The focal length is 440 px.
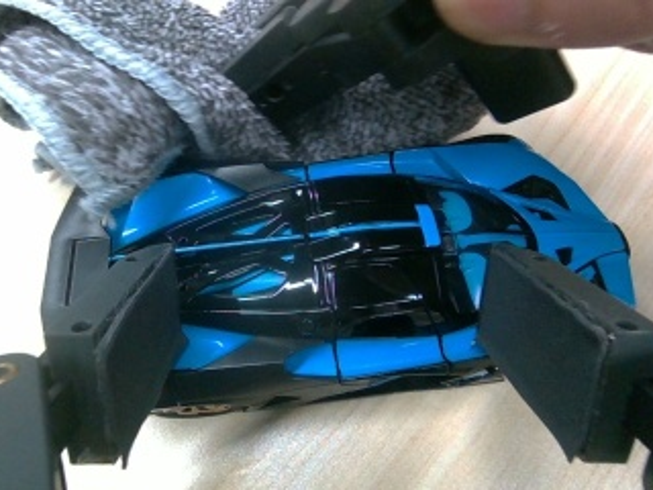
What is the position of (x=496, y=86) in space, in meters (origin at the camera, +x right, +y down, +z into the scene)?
(0.040, -0.037, 0.107)

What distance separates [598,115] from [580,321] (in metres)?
0.14

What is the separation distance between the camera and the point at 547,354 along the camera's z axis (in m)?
0.08

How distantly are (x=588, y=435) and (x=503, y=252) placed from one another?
3.3 cm

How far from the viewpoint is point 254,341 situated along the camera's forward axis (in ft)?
0.33

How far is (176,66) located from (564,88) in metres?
0.09

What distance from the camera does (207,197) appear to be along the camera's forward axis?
114 millimetres

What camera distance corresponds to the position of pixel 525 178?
0.425ft

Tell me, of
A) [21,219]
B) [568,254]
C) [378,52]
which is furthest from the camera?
[21,219]

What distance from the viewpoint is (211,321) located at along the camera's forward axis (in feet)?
0.32

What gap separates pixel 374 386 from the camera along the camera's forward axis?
0.11 meters

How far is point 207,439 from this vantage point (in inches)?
4.43

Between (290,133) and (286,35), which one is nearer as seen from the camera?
(286,35)

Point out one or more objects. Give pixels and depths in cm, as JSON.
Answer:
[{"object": "blue toy car", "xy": [345, 286], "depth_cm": 10.1}]

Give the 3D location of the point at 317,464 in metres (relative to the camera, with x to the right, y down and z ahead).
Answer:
(-0.003, 0.056, 0.112)

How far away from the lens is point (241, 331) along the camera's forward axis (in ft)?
0.33

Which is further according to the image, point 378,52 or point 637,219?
point 637,219

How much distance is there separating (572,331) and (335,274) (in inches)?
1.86
